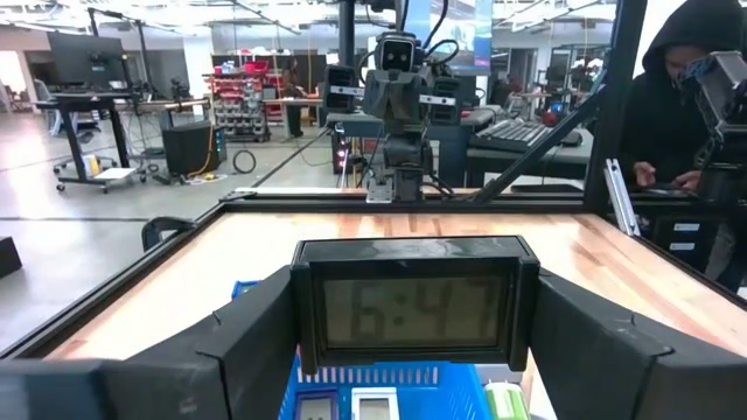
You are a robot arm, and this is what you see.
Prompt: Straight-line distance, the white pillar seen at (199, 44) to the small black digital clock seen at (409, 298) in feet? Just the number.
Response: 18.0

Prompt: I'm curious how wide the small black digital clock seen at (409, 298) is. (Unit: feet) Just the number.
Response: 0.1

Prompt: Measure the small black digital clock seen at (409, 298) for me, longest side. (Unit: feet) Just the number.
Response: 0.2

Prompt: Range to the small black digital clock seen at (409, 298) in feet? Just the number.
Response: 0.3

